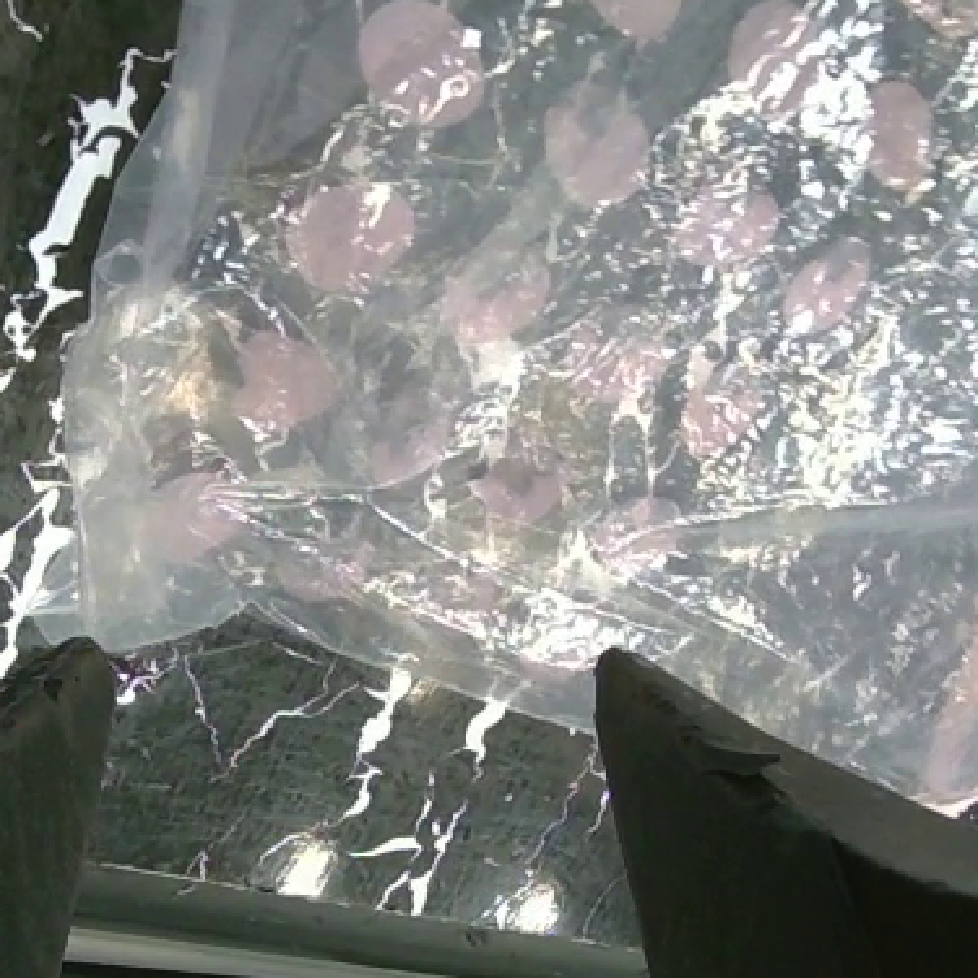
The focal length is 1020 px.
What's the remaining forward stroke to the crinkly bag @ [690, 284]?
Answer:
5.2 in.
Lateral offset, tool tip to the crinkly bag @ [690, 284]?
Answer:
3.2 in to the right.
